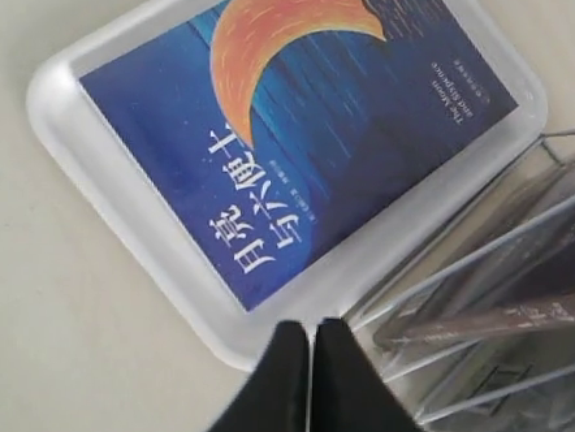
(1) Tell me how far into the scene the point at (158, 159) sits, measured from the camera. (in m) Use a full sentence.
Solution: In camera coordinates, the point at (158, 159) has a depth of 0.326 m.
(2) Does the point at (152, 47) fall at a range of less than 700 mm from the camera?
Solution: Yes
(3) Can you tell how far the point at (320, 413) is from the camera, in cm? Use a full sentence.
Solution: From the lens, the point at (320, 413) is about 9.8 cm away.
